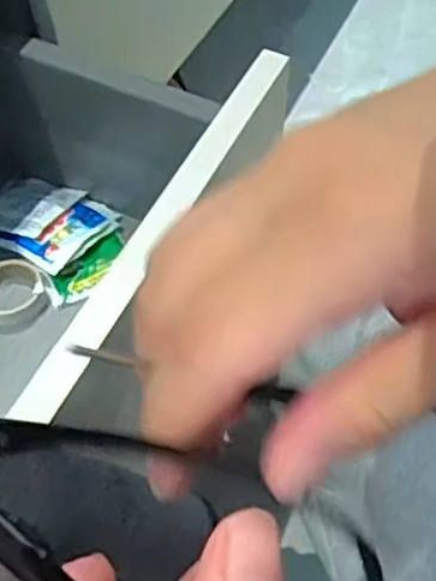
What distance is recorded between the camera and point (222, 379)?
0.476 feet

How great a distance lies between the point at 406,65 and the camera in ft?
3.595

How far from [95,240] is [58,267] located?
0.114 feet

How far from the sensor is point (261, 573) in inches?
5.33

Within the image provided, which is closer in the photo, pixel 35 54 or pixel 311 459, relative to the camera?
pixel 311 459

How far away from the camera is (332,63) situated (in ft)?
3.707

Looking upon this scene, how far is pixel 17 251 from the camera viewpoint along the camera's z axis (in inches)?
22.55

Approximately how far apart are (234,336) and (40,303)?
432mm

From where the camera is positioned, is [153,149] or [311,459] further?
[153,149]

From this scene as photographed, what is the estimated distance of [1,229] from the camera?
574mm

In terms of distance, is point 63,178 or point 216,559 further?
point 63,178

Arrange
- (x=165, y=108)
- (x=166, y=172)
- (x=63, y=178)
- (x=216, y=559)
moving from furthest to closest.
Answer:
(x=63, y=178), (x=166, y=172), (x=165, y=108), (x=216, y=559)

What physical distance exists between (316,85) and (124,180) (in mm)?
565

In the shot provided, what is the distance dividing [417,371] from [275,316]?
0.109 ft

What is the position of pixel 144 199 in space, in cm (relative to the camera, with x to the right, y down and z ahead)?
(-5.7, -7.1, 58.2)

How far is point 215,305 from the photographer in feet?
0.473

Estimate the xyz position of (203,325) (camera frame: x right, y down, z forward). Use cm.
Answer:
(-0.3, 0.7, 14.4)

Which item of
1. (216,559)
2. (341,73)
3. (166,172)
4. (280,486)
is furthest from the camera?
(341,73)

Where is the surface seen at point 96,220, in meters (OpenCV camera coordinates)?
(-0.096, -0.057, 0.597)

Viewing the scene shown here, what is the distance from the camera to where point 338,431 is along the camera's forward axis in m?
0.153

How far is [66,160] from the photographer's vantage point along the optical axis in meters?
0.582

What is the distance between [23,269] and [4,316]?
4.0 centimetres

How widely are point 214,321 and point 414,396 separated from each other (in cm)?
4.4
